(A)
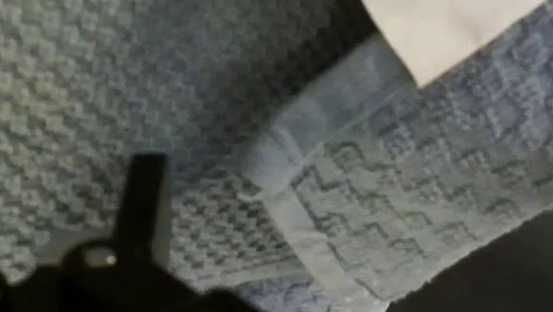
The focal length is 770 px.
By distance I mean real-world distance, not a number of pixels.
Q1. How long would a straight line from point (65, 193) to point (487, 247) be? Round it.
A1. 8 inches

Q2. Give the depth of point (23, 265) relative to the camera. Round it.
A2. 6 inches

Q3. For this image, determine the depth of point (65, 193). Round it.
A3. 6 inches

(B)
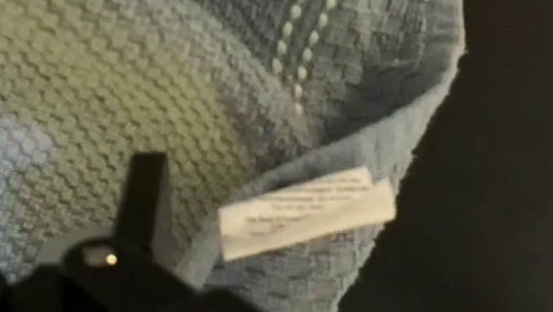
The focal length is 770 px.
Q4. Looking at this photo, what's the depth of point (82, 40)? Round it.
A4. 7 inches

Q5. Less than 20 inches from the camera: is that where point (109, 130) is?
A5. yes

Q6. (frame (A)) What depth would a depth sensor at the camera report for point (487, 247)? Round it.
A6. 12 inches

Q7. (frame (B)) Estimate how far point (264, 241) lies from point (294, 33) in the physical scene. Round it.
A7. 2 inches

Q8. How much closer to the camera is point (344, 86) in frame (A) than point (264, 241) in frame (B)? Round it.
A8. 2 inches

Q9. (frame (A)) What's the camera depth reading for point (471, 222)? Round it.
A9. 7 inches

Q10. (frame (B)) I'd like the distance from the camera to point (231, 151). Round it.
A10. 9 inches

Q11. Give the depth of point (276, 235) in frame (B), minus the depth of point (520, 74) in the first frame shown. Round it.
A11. 2 inches

